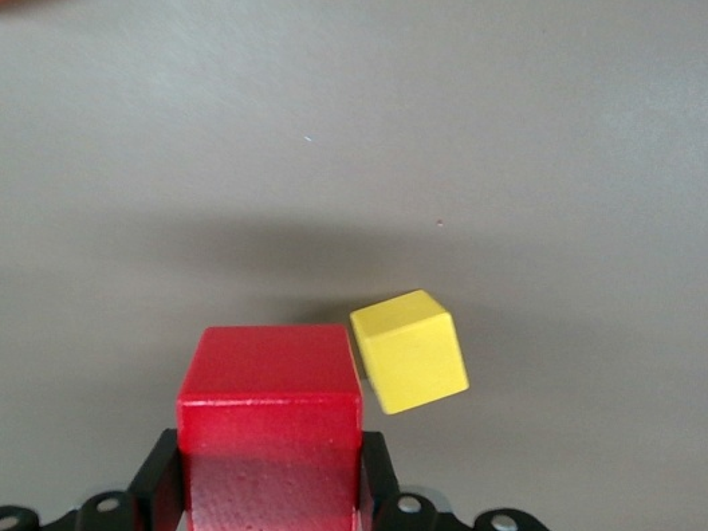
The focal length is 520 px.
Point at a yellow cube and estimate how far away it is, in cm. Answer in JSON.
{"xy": [405, 333], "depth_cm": 28.3}
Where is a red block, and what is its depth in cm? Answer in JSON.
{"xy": [268, 406], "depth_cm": 14.0}
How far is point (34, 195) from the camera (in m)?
0.29
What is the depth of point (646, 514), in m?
0.39
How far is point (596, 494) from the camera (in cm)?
38.0
